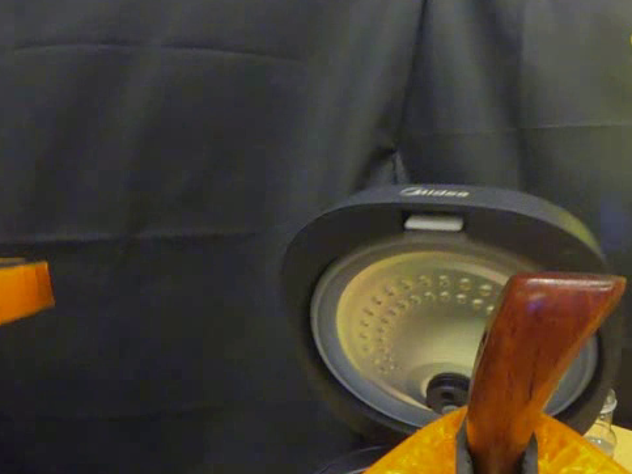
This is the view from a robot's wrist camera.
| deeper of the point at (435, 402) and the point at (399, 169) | The point at (399, 169) |
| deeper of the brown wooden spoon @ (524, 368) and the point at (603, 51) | The point at (603, 51) |
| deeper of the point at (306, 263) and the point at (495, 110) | The point at (495, 110) |
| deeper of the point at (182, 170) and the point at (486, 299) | The point at (182, 170) |
